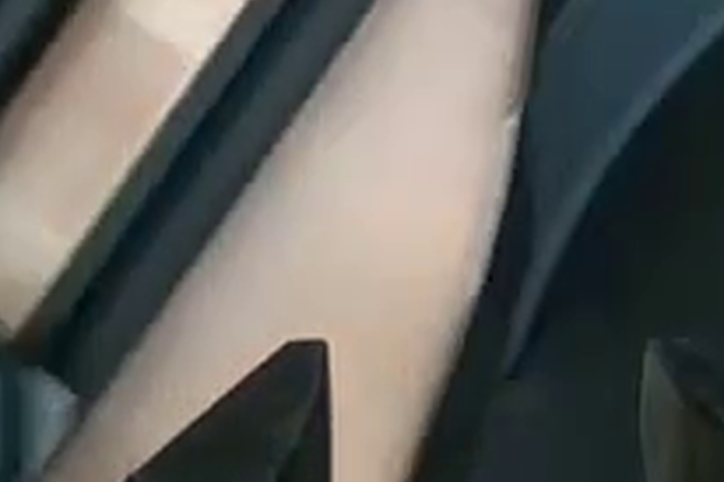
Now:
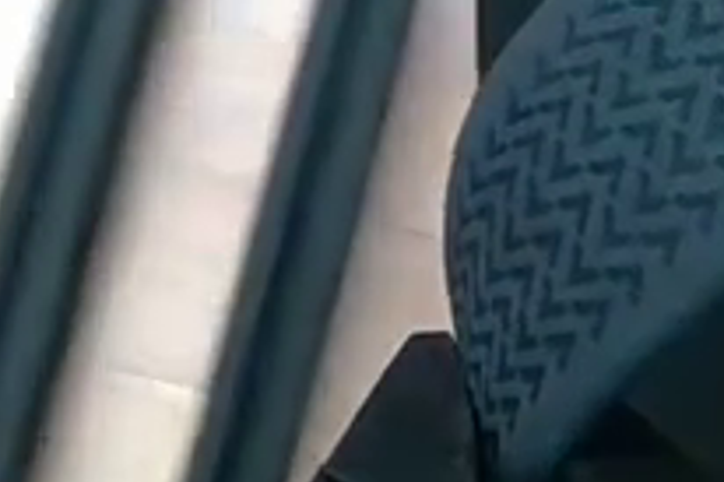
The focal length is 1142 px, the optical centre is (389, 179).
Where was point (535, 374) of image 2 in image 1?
on the gripper
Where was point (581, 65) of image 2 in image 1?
moved
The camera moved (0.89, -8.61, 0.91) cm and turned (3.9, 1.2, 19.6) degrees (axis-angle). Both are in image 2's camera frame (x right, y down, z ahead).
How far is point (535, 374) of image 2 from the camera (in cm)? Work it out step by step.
Same point in image 1: it moves with the camera, so can't triangulate
Depth: about 8.2 cm
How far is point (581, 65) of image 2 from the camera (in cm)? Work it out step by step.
Same point in image 1: it moved, so can't triangulate
Depth: about 8.6 cm
